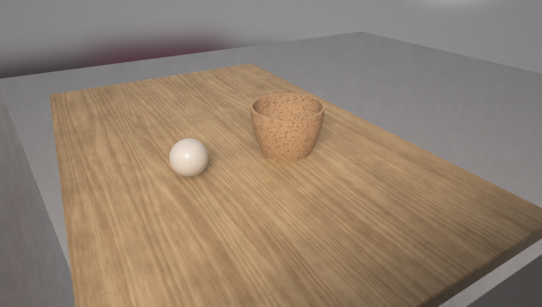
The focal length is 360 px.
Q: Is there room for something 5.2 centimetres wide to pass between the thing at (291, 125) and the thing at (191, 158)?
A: Yes
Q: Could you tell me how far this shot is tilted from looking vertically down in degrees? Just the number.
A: 61
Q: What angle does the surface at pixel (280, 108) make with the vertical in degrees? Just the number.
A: 8
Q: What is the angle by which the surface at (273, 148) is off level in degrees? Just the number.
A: 74
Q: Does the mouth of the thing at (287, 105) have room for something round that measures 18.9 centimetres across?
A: No
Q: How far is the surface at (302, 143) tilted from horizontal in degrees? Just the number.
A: 77
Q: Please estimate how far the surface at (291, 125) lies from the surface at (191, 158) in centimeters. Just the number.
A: 17.9
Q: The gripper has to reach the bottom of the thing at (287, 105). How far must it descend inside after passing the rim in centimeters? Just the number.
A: 9.0
